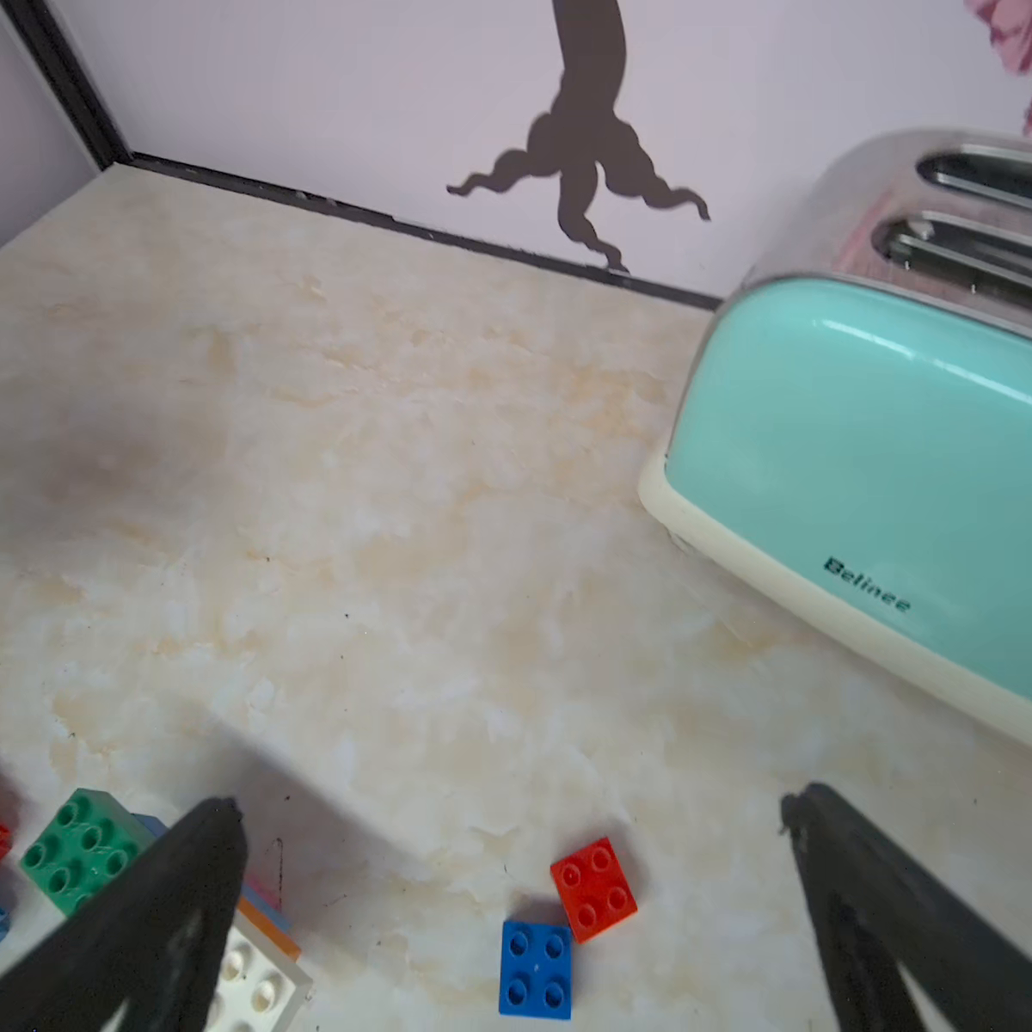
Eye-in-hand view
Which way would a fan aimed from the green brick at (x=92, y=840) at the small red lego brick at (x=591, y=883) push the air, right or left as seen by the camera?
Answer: right
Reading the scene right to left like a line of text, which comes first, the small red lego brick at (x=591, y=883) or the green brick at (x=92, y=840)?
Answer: the small red lego brick
